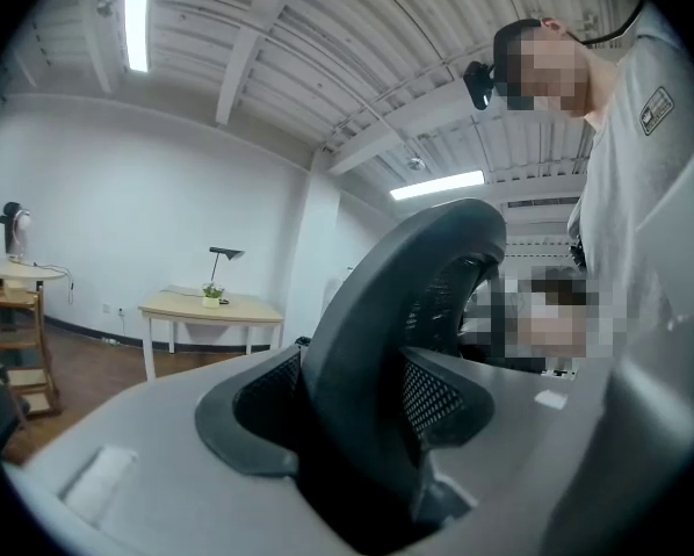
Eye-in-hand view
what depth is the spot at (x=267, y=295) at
6.9 feet or so.
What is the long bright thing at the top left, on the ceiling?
It is a ceiling light that is switched on.
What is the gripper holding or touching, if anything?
No gripper can be clearly made out, so I can't tell that it's holding or touching anything.
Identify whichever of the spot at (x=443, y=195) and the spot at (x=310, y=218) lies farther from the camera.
I'd go with the spot at (x=443, y=195).
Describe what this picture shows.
A fisheye view of a white-walled room with a large dark curved object set in a grey surface up close, a wooden table with a lamp behind it, and a person in a grey shirt on the right.
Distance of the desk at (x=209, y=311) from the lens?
It's 3.2 feet away.
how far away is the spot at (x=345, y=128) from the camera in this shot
About 5.8 feet.
